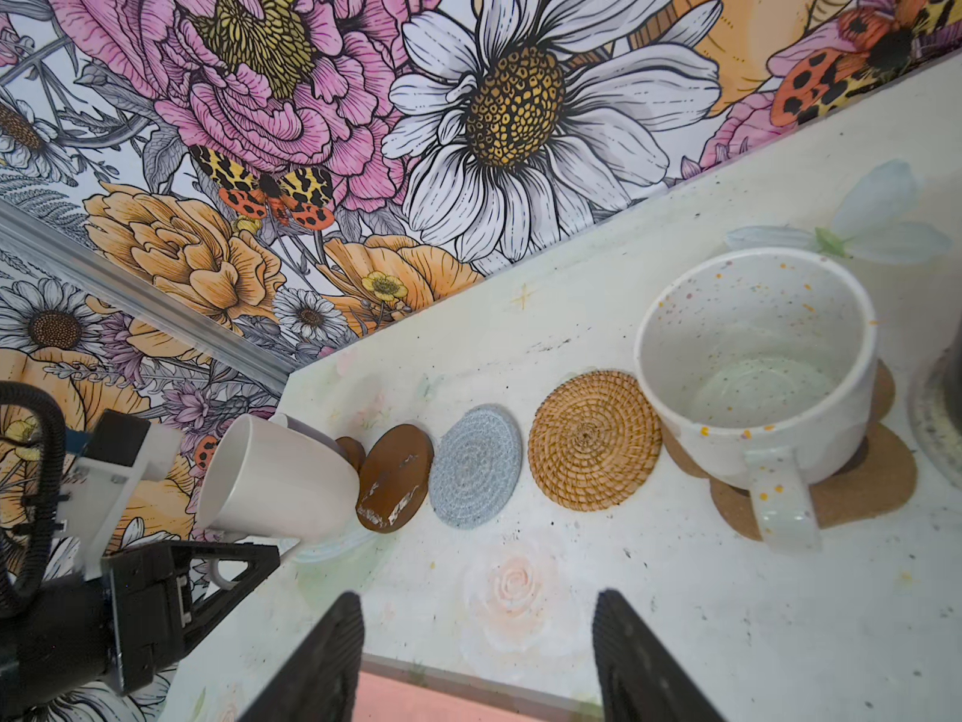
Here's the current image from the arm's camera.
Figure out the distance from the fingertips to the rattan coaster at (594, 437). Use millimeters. 232 mm
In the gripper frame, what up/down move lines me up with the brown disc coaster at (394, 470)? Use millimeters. 182 mm down
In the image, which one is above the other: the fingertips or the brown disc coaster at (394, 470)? the brown disc coaster at (394, 470)
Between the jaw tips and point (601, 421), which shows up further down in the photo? the jaw tips
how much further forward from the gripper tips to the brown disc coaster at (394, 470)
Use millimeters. 281 mm
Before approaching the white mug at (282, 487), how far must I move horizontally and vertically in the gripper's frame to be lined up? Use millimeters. 137 mm left, then 106 mm down
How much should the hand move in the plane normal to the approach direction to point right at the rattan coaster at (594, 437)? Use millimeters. 93 mm right, then 87 mm down
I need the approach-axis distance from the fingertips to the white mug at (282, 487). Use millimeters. 167 mm
